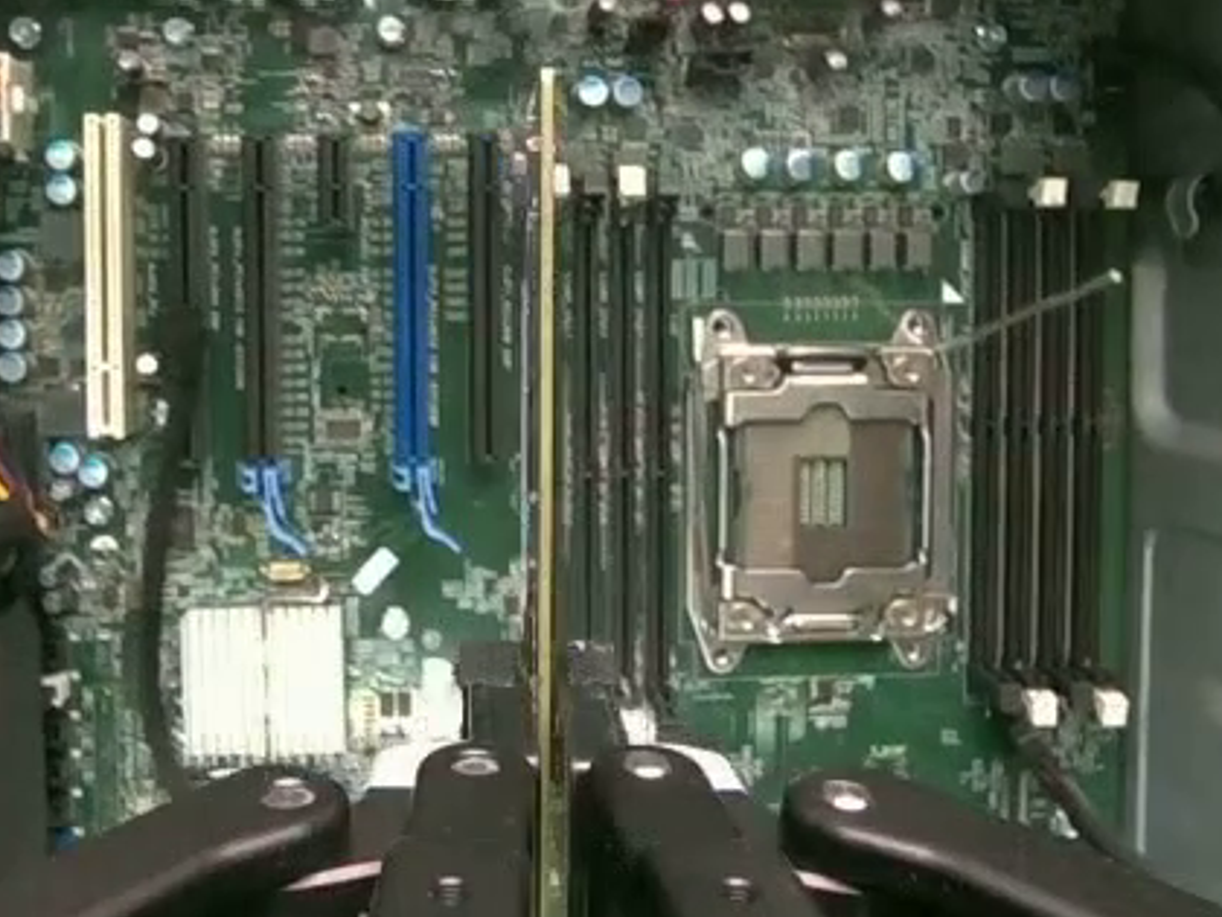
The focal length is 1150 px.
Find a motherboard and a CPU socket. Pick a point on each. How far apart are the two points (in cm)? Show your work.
Motherboard: pixel (833, 502), depth: about 32.7 cm
CPU socket: pixel (819, 443), depth: about 32.5 cm
Offset across the image: about 1.7 cm
Depth offset = 32.7 - 32.5 = 0.2 cm
Distance = sqrt(offset across the image^2 + depth offset^2) = sqrt(1.7^2 + 0.2^2) = 1.7 cm
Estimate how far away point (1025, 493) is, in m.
0.33
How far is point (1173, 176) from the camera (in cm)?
31.6
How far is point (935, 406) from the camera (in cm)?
32.7
